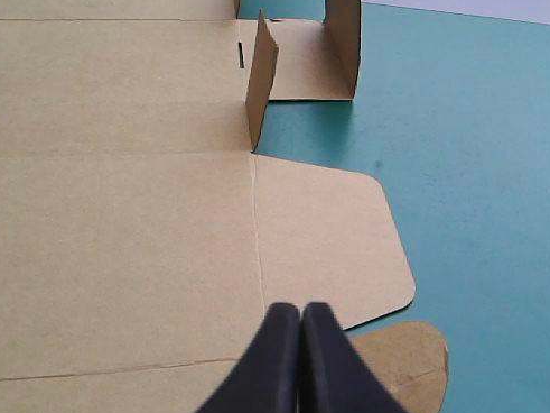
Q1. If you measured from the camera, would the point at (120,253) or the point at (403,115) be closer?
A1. the point at (120,253)

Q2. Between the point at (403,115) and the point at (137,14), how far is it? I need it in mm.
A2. 339 millimeters

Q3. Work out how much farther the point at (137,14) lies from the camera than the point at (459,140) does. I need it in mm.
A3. 162 millimeters

